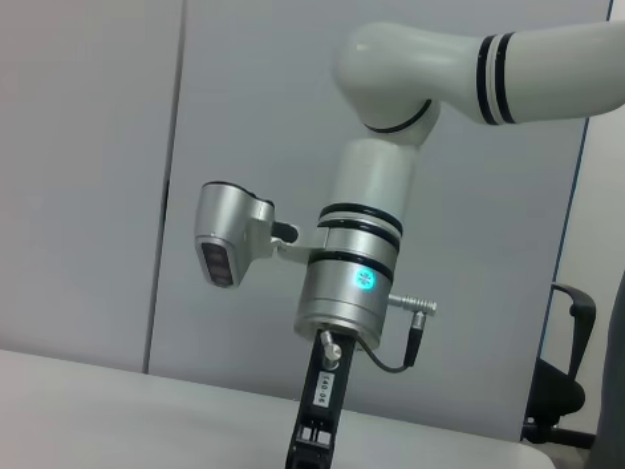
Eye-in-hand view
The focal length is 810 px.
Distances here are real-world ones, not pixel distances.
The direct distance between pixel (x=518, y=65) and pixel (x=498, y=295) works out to 14 inches.
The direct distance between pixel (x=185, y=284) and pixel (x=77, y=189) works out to 6 inches.
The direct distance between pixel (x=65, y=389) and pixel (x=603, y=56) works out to 22 inches.
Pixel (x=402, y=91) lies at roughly 21 inches from the camera.
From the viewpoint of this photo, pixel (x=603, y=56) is 19 inches away.
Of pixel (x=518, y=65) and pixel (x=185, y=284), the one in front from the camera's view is pixel (x=518, y=65).
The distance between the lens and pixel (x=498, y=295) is 32 inches.
